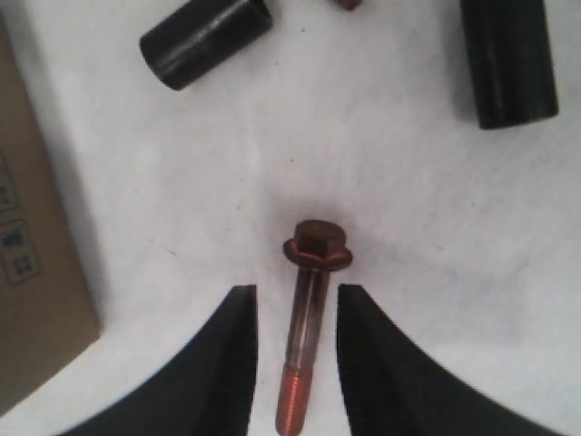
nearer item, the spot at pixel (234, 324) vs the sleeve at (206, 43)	spot at pixel (234, 324)
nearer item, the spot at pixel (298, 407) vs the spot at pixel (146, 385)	spot at pixel (146, 385)
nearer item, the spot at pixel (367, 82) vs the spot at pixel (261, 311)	spot at pixel (367, 82)
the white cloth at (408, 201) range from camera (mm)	130
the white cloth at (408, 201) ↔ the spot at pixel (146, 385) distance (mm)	86
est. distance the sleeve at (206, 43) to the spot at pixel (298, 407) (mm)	113
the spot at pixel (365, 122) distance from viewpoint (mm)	128
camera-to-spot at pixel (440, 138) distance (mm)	125
